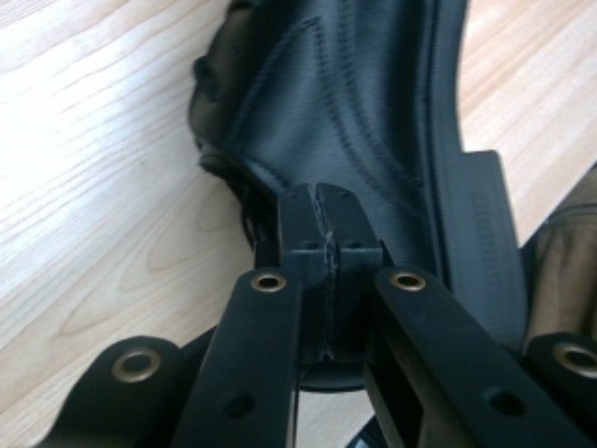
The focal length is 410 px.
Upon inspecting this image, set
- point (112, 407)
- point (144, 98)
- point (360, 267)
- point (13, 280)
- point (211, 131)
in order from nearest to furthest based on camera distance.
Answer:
point (112, 407)
point (360, 267)
point (211, 131)
point (13, 280)
point (144, 98)

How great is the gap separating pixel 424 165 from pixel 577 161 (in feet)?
0.669

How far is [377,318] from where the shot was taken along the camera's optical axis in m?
0.077

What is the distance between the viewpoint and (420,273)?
0.082m

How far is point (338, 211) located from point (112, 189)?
0.431ft

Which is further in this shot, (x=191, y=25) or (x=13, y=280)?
(x=191, y=25)

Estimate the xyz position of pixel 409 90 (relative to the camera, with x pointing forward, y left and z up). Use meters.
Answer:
(0.135, -0.036, 0.044)

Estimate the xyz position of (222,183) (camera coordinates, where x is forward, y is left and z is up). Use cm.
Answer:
(20.3, 3.8, 2.0)

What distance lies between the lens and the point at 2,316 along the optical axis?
0.548ft

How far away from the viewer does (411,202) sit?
0.132 m

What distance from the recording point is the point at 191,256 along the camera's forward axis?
19.4cm

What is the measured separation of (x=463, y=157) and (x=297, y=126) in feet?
0.189

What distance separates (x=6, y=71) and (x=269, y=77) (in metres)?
0.137

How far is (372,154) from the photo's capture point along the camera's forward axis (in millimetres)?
136

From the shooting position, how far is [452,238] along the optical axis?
13.4cm

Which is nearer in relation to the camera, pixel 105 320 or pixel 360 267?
pixel 360 267

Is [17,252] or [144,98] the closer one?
[17,252]

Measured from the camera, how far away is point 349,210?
0.332ft

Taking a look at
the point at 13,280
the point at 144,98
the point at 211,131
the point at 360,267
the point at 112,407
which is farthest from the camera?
the point at 144,98

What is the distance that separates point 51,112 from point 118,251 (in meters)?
0.072

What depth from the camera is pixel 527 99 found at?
0.271m

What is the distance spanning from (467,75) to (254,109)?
0.184 m

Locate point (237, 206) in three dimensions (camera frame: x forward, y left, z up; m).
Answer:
(0.204, 0.031, 0.009)
